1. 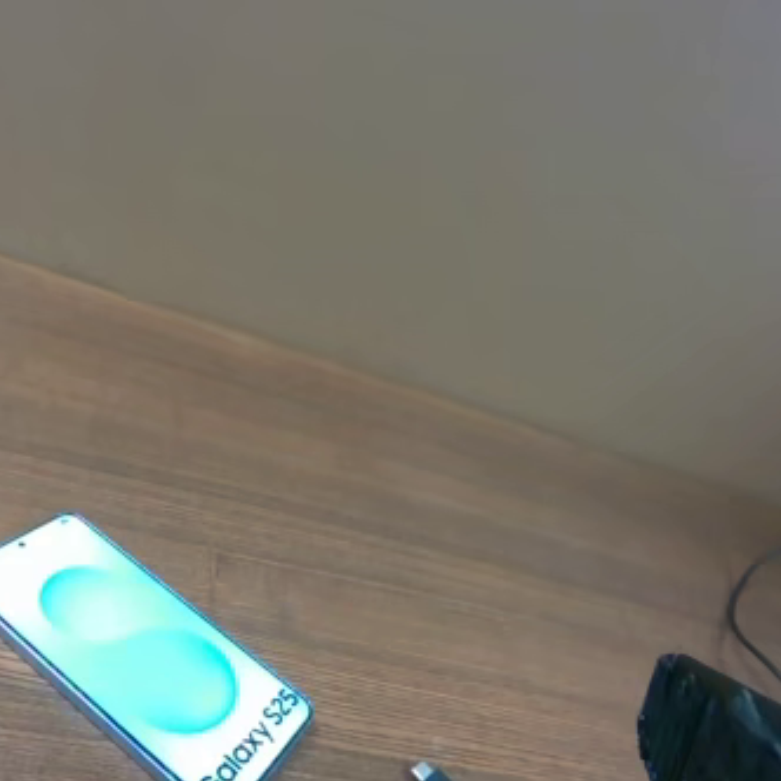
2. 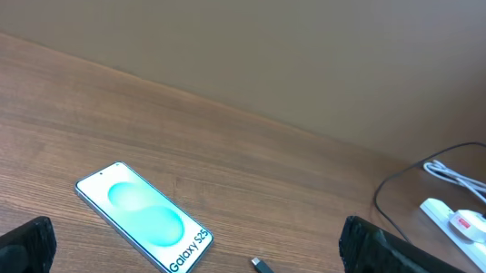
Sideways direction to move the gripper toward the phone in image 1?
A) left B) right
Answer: A
